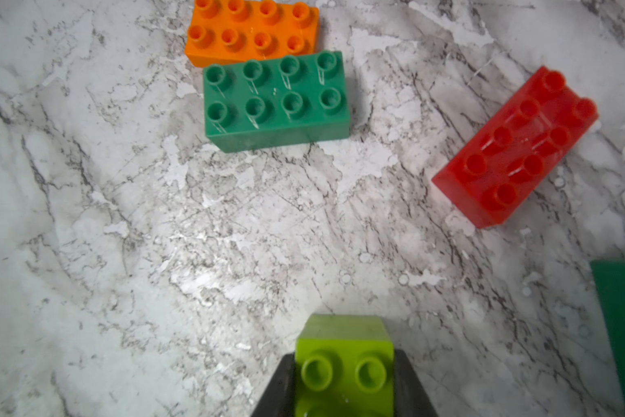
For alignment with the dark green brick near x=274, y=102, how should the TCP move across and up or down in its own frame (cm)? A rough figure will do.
Move the gripper 3 cm left and 8 cm up.
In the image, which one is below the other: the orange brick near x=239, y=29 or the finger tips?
In the image, the finger tips are below the orange brick near x=239, y=29.
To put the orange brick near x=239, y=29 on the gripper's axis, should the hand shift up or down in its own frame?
In the gripper frame, the vertical direction toward the orange brick near x=239, y=29 is up.
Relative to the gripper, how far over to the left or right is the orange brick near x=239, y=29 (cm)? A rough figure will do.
Just about 5 cm left.
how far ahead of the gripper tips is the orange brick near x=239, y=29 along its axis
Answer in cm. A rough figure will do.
Approximately 9 cm.
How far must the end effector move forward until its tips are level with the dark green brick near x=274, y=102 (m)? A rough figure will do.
Estimated 0.06 m.
